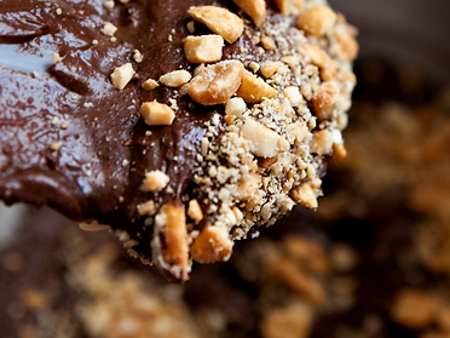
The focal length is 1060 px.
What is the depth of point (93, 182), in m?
0.200
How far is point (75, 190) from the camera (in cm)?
19.9
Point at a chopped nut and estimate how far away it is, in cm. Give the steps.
Position in the image: (171, 241)
Edge pixels: (167, 204), (176, 278)
Span in pixels = sqrt((176 - 167)^2 + (278 - 204)^2) = 75 px
Physical span: about 1.4 cm
Distance from the camera = focal length * physical span / span in pixels = 1060 * 1.4 / 75 = 19.8 cm
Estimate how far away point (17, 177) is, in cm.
19.7
